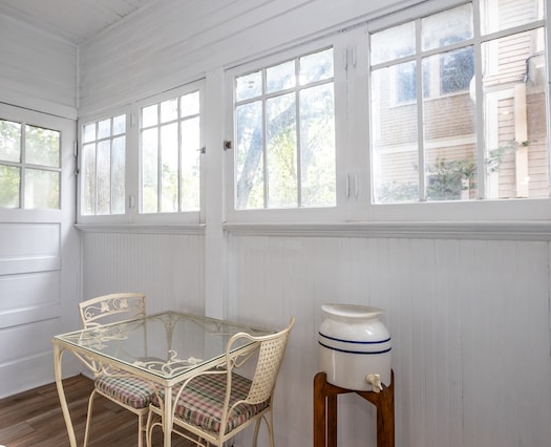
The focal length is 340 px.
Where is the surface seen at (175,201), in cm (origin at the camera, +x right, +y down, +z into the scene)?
(-68, -15, 236)

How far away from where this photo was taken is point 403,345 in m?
1.47

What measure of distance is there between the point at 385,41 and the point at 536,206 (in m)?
0.92

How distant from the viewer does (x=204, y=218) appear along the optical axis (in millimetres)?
2159

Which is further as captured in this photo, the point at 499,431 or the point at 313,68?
the point at 313,68

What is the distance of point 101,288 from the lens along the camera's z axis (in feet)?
9.50

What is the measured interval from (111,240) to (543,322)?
277 centimetres

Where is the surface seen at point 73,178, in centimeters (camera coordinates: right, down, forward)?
(-177, -39, 304)

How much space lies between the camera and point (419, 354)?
4.70 ft

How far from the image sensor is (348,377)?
4.12 feet

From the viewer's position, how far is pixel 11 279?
105 inches

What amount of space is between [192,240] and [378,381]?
144 centimetres

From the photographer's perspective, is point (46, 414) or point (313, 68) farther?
point (46, 414)

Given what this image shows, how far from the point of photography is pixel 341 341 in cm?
126

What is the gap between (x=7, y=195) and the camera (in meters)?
2.66

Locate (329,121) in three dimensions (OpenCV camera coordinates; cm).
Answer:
(26, -50, 167)

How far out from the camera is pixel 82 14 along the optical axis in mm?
2605

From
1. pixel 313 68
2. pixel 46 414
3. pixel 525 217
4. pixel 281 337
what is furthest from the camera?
pixel 46 414

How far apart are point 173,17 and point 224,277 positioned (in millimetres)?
1772

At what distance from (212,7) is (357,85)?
3.75 feet

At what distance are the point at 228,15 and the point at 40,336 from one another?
9.24 feet

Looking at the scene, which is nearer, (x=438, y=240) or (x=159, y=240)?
(x=438, y=240)

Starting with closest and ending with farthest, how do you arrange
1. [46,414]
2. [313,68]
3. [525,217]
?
[525,217] → [313,68] → [46,414]
